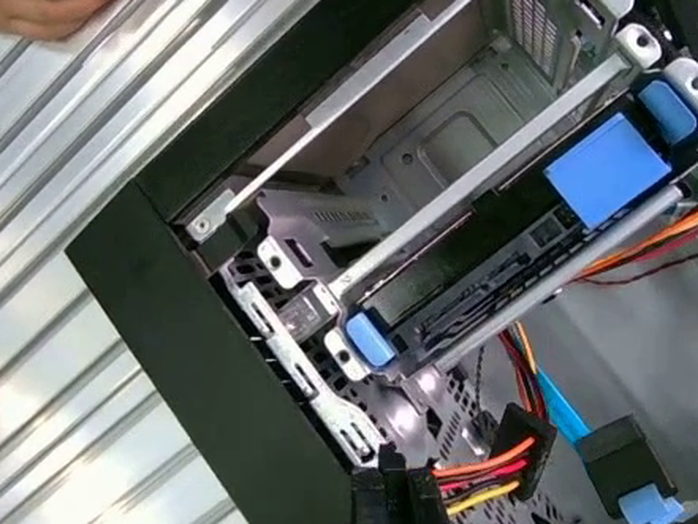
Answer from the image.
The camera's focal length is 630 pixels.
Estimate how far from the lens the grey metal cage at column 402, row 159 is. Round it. 0.34 m
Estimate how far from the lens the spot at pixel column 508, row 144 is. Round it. 0.18 m
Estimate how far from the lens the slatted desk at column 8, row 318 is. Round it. 0.43 m
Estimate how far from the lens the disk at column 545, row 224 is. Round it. 0.18 m
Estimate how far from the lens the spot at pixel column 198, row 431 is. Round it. 0.19 m
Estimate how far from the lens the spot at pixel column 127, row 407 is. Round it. 0.41 m
